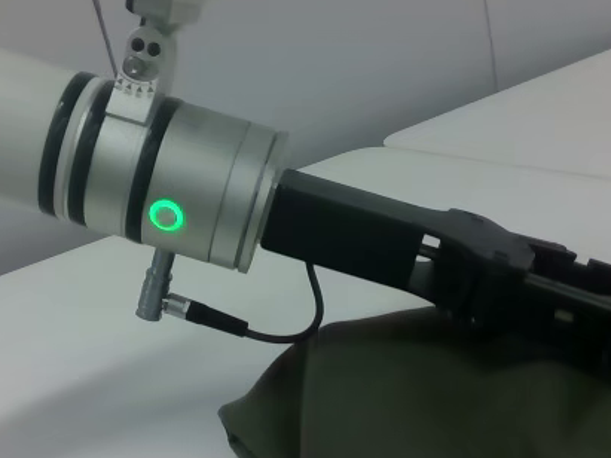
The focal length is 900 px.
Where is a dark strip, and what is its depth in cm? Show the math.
Pixel: (167, 110)
Endpoints: (128, 238), (169, 98)
Size in pixels = sqrt((169 - 128)**2 + (238 - 98)**2) = 146 px
Physical size ~ 5.4 cm
Depth = focal length * physical size / size in pixels = 900 * 5.4 / 146 = 33.3 cm
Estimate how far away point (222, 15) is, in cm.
81.8
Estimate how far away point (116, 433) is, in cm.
42.9
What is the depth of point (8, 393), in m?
0.503
